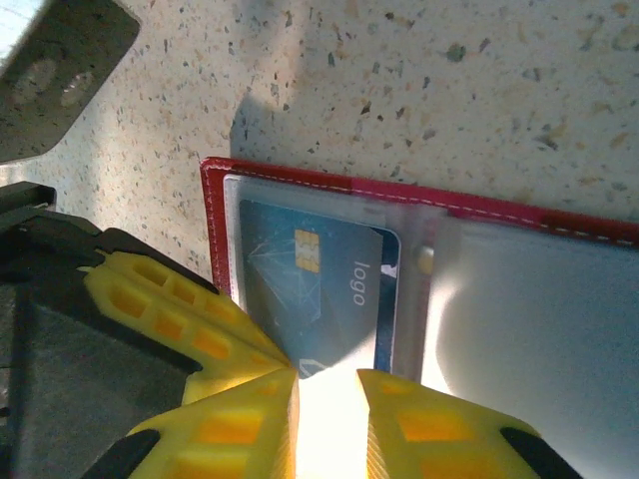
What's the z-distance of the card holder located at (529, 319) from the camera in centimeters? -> 7.8 cm
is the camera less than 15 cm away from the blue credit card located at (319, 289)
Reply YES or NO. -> YES
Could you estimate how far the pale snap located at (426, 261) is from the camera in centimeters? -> 8.8 cm
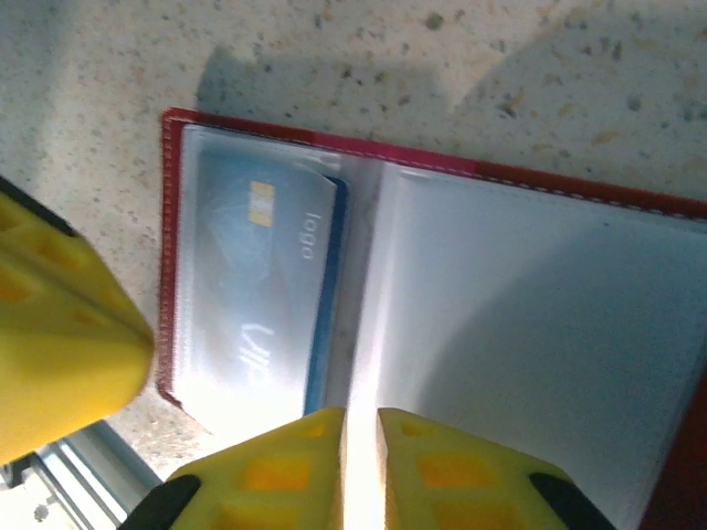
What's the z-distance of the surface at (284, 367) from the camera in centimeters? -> 11.8 cm
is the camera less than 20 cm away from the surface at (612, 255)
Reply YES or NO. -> YES
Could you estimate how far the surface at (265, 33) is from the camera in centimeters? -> 11.3 cm
